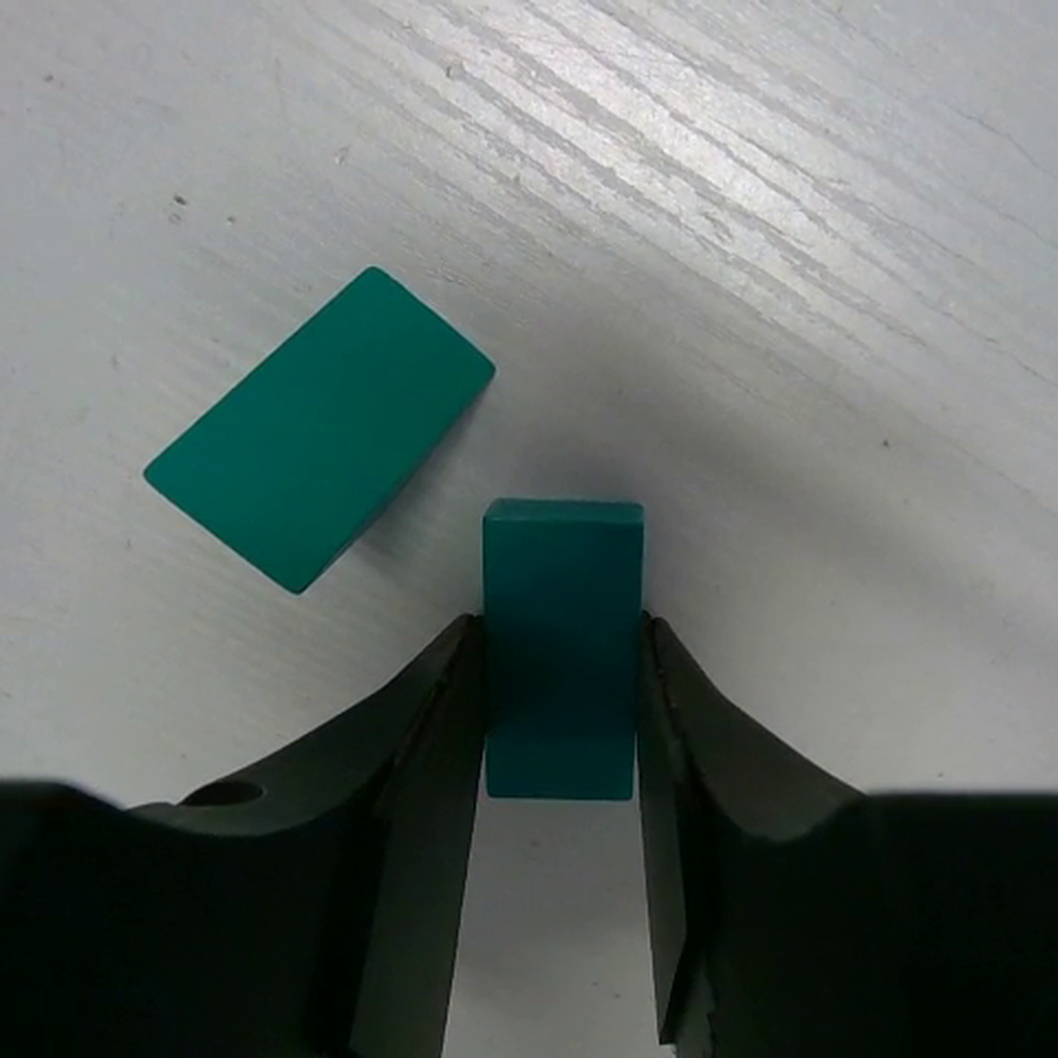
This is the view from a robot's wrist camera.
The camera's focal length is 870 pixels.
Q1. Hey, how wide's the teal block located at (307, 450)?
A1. 1.0 inches.

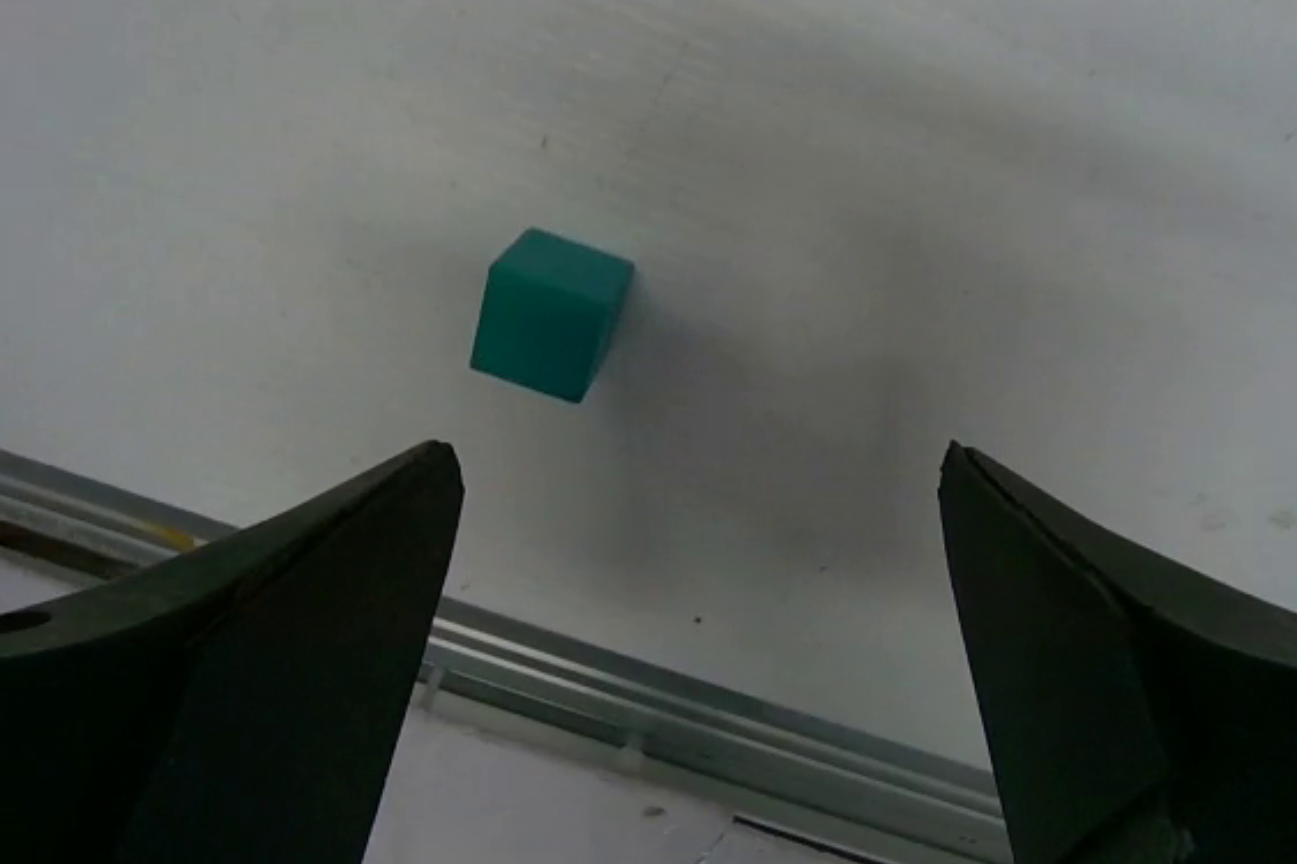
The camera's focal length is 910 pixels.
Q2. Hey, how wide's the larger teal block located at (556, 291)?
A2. 1.1 inches.

